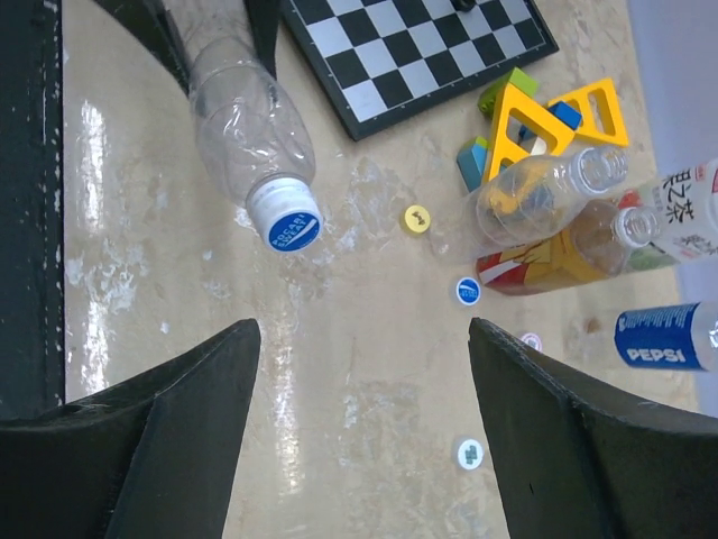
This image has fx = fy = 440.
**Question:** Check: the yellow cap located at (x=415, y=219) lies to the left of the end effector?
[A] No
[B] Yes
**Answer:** A

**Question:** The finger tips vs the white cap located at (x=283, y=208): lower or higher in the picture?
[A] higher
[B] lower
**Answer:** B

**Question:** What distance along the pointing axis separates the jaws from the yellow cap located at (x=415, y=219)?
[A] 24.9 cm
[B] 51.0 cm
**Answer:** A

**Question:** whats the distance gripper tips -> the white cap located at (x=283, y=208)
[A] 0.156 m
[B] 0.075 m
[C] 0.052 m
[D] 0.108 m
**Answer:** B

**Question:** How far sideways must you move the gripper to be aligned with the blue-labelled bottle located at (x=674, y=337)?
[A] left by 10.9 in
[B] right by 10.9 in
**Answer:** B

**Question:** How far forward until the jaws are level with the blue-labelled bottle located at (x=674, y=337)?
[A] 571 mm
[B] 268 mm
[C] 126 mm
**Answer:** C

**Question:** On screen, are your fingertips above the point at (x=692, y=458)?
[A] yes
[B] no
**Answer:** A

